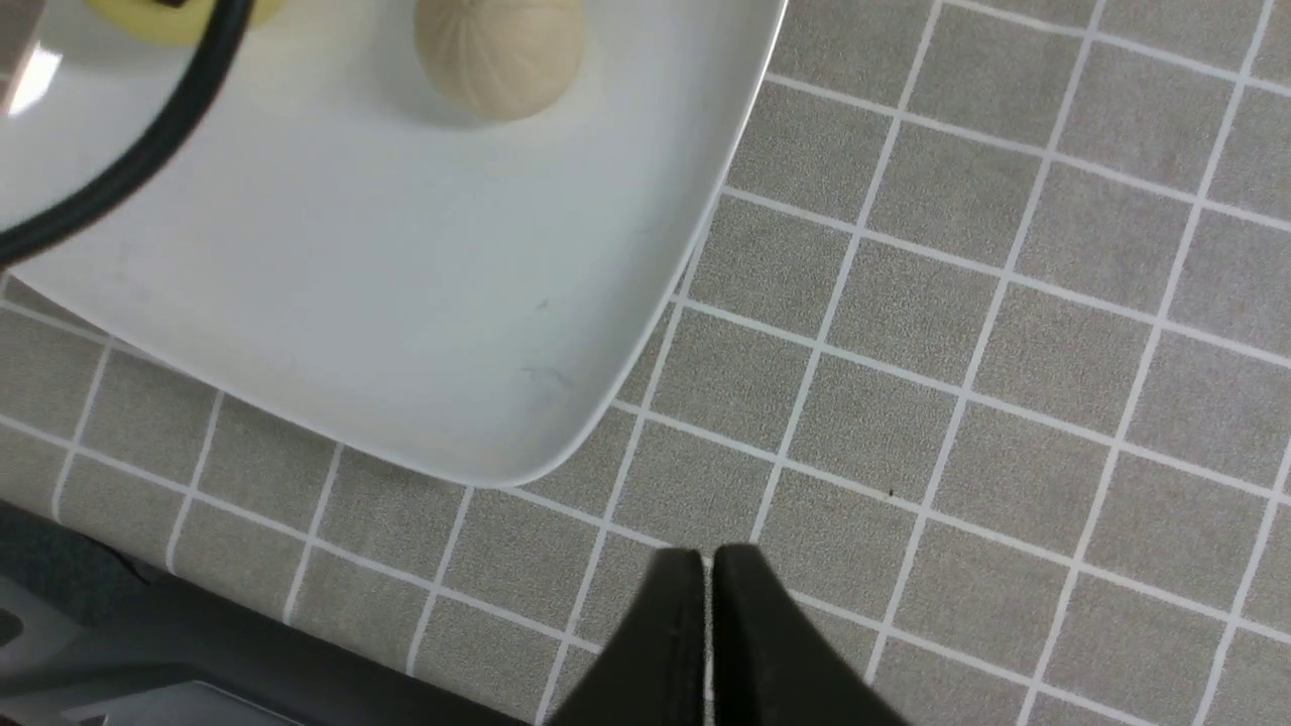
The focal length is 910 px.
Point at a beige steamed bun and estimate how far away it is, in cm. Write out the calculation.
Location: (499, 45)
Edge pixels: (420, 61), (581, 61)
Apparent span = 581 - 420 = 161 px
True span ≈ 5.0 cm
Depth = focal length × true span / apparent span = 910 × 5.0 / 161 = 28.3 cm
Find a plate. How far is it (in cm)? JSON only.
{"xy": [403, 301], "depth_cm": 31.7}
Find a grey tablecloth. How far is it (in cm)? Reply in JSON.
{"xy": [1008, 354], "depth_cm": 30.1}
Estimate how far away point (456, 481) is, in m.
0.299
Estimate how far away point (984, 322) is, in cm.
30.2
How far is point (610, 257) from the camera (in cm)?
30.8
